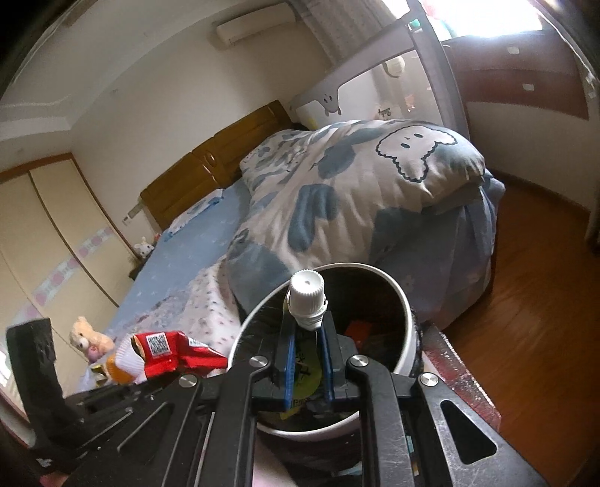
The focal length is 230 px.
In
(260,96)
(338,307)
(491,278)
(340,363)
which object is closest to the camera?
(340,363)

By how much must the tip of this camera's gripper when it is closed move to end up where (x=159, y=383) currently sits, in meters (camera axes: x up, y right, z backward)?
(-0.068, -0.121, -0.012)

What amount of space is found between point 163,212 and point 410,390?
264.3 cm

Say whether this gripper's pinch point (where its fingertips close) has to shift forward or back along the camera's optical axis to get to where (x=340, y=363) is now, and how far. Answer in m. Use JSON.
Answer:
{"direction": "back", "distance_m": 0.051}

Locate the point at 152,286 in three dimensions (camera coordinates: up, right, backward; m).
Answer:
(-0.153, -0.810, -1.024)

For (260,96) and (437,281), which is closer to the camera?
(437,281)

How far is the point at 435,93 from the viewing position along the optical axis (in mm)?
471

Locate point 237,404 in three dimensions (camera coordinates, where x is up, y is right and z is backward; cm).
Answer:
(-4.5, -2.0, -5.7)

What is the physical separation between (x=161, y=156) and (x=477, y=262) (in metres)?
2.68

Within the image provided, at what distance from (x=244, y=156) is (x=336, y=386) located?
2373 millimetres

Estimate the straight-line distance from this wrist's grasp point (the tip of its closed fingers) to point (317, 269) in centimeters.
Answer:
16.3

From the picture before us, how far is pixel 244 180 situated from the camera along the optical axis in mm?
1645

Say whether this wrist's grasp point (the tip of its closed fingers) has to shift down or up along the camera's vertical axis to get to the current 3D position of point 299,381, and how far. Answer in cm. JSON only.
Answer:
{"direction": "down", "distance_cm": 3.1}

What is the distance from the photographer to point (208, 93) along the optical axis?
1.78 meters

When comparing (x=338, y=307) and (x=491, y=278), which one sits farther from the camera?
(x=491, y=278)

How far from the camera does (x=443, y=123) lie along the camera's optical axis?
0.52m

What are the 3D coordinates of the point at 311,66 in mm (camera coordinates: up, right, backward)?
(2036, 66, -1844)

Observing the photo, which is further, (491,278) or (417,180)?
(491,278)

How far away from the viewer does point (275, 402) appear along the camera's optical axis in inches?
2.61

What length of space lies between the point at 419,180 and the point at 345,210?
13.9cm

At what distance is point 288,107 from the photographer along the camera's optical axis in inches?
78.47

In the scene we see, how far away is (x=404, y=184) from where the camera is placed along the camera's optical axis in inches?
13.63

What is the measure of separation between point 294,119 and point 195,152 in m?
1.05

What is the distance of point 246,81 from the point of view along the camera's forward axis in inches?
71.30

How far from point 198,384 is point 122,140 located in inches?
114.07

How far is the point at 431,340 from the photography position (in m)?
0.50

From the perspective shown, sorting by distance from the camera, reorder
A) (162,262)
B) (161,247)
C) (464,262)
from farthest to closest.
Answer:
(161,247)
(162,262)
(464,262)
